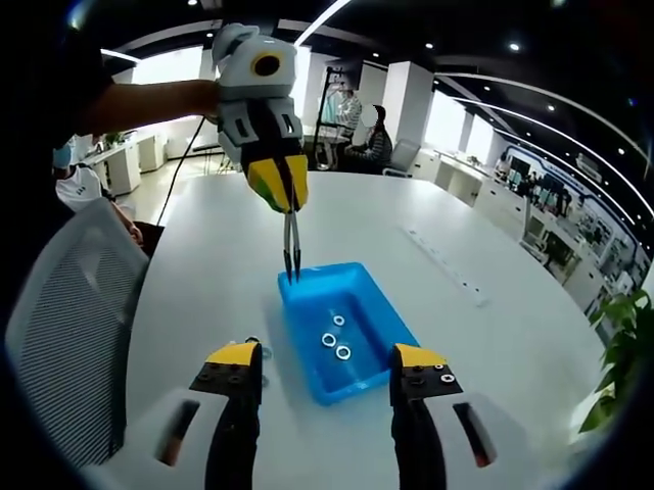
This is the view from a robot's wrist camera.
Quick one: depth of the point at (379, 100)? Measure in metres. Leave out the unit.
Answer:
3.64
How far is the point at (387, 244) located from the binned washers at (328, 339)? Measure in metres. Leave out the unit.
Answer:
0.28
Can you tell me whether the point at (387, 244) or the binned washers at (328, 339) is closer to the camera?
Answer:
binned washers at (328, 339)
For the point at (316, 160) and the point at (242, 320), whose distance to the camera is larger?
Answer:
point at (316, 160)
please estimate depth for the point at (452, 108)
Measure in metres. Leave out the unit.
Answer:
3.81
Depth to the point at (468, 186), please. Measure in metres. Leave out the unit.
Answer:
2.79
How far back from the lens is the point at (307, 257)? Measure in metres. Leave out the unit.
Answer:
0.39
